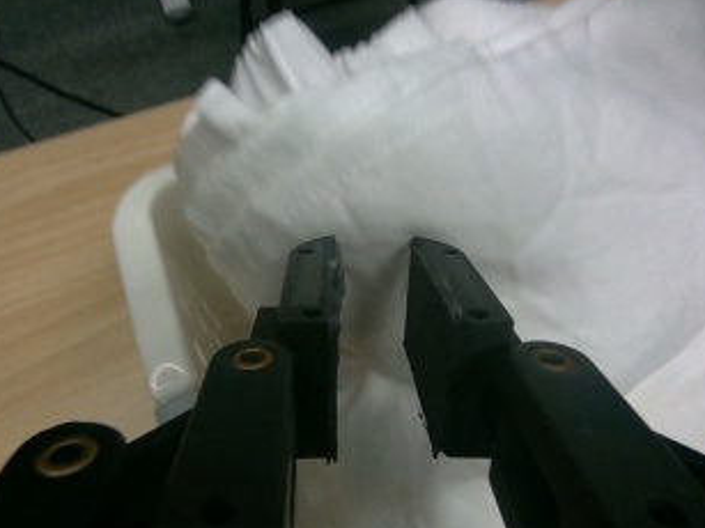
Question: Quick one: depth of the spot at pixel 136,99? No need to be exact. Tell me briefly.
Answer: 1149 mm or so.

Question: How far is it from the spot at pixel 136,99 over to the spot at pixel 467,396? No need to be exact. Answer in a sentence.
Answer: That's roughly 1263 mm.

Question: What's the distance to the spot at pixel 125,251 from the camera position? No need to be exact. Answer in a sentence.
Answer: Its depth is about 131 mm.

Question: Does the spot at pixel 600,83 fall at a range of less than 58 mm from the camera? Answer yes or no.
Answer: no

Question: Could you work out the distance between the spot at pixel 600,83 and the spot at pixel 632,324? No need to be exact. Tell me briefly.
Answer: Straight line: 61 mm.

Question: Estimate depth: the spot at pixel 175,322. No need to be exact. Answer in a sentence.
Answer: I'd say 123 mm.

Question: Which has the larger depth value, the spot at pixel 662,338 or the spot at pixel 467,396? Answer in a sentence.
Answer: The spot at pixel 662,338 is further.

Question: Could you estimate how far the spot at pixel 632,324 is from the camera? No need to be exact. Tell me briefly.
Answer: 113 mm from the camera.

